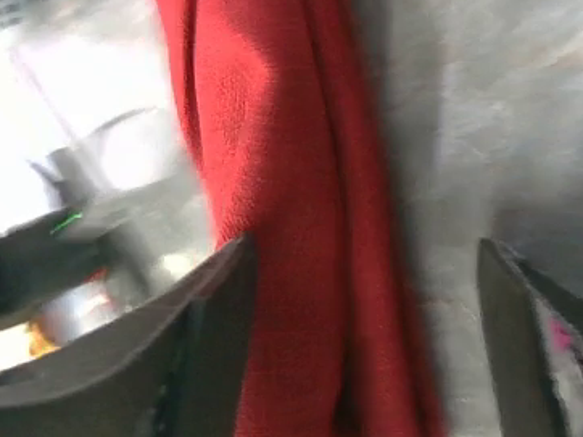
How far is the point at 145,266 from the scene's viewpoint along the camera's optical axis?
393 mm

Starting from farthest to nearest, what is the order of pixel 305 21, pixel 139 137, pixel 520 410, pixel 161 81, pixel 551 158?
pixel 139 137 > pixel 161 81 > pixel 305 21 > pixel 551 158 > pixel 520 410

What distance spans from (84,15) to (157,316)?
27.7 centimetres

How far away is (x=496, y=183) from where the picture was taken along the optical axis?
14.2cm

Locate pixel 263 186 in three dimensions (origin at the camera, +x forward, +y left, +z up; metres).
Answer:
(0.159, 0.007, 0.008)

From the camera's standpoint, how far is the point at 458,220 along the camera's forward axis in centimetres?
15.8

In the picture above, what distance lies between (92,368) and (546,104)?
96 mm

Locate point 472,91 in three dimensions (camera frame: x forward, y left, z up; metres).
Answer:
(0.139, -0.041, 0.029)

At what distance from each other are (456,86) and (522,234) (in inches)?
1.49

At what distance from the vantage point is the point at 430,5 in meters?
0.140

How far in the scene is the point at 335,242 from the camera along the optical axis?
0.166 meters

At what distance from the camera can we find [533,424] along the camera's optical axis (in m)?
0.099

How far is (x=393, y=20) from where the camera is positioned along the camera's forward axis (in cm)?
15.2

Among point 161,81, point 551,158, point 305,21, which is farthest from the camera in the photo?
point 161,81

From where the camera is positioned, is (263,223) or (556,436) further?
(263,223)

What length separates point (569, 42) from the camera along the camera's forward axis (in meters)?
0.114

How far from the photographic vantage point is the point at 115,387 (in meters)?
0.075

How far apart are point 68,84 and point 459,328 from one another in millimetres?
316

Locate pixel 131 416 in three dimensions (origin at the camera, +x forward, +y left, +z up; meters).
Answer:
(0.078, 0.018, -0.023)

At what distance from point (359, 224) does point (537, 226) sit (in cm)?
4.7

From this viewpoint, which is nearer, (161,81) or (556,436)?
(556,436)

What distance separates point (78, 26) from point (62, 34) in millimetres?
32

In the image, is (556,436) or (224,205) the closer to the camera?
(556,436)
